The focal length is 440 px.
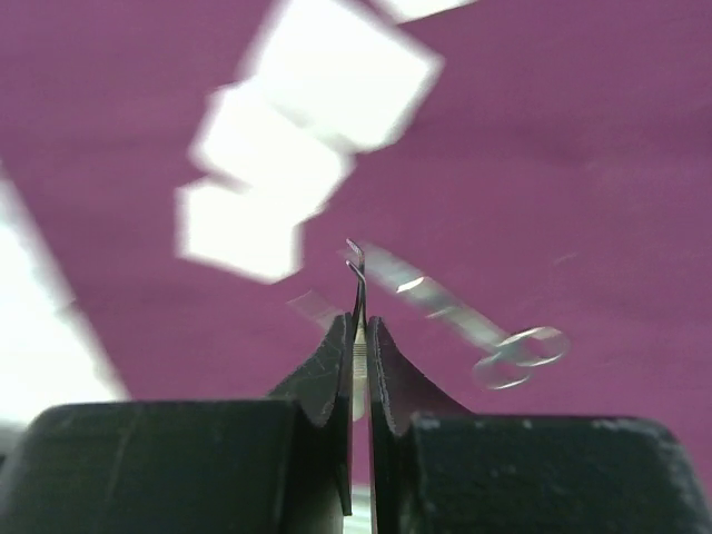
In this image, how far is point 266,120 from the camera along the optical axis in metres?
0.222

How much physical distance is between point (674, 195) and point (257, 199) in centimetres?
20.7

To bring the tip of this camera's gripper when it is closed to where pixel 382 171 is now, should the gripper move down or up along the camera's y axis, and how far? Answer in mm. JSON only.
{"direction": "up", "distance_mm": 70}

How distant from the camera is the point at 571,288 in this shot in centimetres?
23.1

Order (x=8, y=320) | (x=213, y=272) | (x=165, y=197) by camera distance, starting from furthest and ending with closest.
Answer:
1. (x=8, y=320)
2. (x=213, y=272)
3. (x=165, y=197)

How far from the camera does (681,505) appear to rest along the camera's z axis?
0.096 ft

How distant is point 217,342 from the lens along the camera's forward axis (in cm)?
32.4

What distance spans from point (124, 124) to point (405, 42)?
0.538 feet

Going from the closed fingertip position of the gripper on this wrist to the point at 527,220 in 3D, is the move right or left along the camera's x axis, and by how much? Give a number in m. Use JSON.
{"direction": "right", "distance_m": 0.082}

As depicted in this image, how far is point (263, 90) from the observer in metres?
0.214

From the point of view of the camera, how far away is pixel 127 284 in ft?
1.032

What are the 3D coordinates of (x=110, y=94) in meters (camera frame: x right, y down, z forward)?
(-0.139, -0.098, 0.236)

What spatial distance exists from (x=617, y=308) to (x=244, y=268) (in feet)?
0.716

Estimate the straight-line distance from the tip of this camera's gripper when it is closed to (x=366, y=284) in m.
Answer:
0.113

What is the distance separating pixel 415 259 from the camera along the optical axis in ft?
0.804

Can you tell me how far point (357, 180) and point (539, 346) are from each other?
14.3 centimetres

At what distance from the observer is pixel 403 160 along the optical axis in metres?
0.216

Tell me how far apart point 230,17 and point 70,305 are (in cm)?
27.0

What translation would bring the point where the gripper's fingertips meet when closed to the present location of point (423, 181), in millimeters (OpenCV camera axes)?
(31, -64, 70)

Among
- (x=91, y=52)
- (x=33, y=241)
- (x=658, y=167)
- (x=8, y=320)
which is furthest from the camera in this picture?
(x=8, y=320)

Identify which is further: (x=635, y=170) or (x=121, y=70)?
(x=121, y=70)

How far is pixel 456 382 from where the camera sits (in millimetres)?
288

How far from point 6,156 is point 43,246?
6.7 cm

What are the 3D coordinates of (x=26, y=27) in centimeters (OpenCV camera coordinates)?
(-17.8, -13.0, 22.8)

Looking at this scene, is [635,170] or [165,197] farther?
[165,197]

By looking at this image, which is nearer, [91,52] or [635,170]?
[635,170]

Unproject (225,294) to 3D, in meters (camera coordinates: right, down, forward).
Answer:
(-0.094, 0.014, 0.296)
